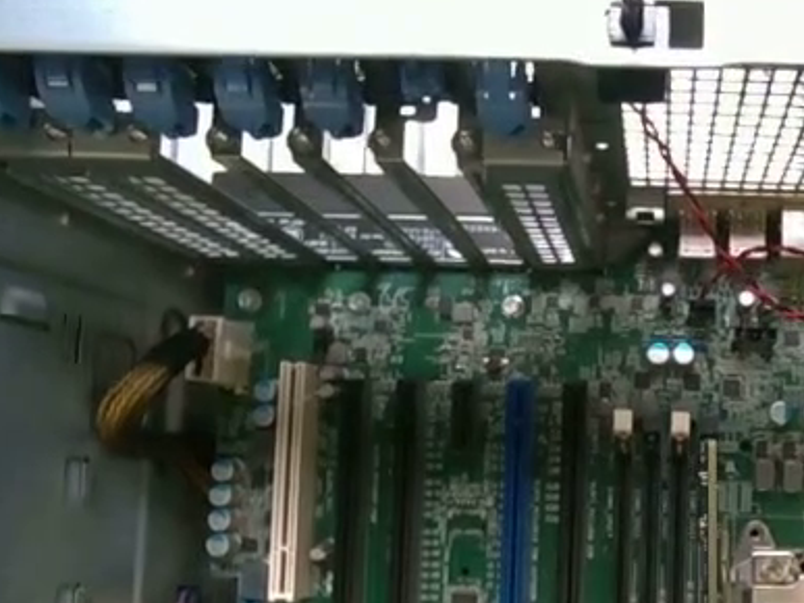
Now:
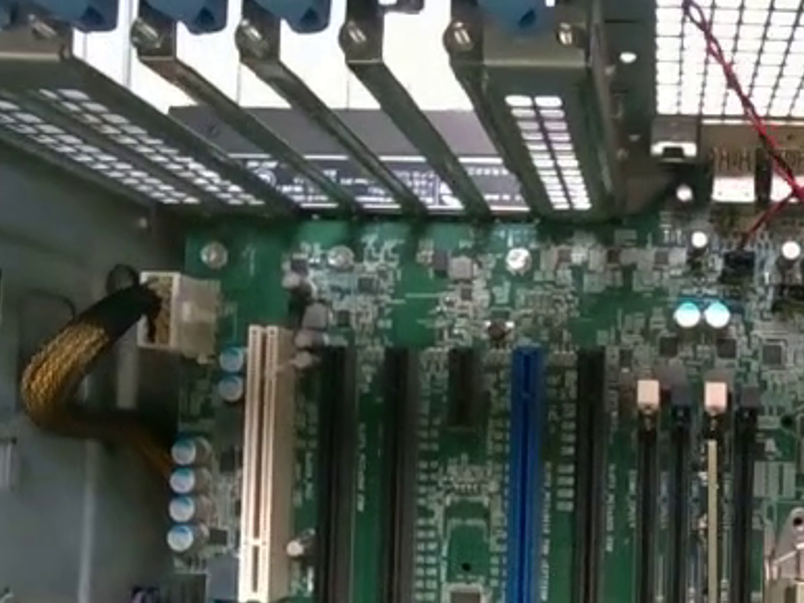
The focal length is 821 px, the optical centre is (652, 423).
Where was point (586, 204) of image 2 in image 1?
[571, 259]
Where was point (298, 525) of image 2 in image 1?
[319, 534]
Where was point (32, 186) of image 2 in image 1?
[106, 247]
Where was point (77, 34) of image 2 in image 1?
[164, 139]
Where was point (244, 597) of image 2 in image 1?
[272, 596]
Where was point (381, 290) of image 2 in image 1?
[393, 330]
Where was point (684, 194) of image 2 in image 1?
[655, 250]
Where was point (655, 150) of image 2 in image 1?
[629, 215]
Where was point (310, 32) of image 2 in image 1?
[347, 137]
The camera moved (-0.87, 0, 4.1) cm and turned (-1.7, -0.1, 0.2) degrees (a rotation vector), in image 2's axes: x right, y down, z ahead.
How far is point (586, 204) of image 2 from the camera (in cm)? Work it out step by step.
In image 1: (571, 259)
Lens distortion: small
Corrected for the turn = (571, 259) rotated by (1.7, 0.1, -0.2) degrees = (571, 234)
Parallax in y = 234 - 204 = 30 px
Pixels from centre = 234 - 423 = -189 px
Depth = (focal length * move down - pixels from centre * move ahead) / parallax = (821 * 0 - (-189) * 4.1) / 30 = (0 - (-774.9)) / 30 = 774.9 / 30 = 25.8 cm
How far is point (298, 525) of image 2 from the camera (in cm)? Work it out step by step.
In image 1: (319, 534)
Lens distortion: small
Corrected for the turn = (319, 534) rotated by (1.7, 0.1, -0.2) degrees = (322, 510)
Parallax in x = 322 - 298 = 24 px
Pixels from centre = 322 - 652 = -330 px
Depth = (focal length * move right - pixels from centre * move ahead) / parallax = (821 * (-0.87) - (-330) * 4.1) / 24 = (-714.27 - (-1353)) / 24 = 638.73 / 24 = 26.6 cm
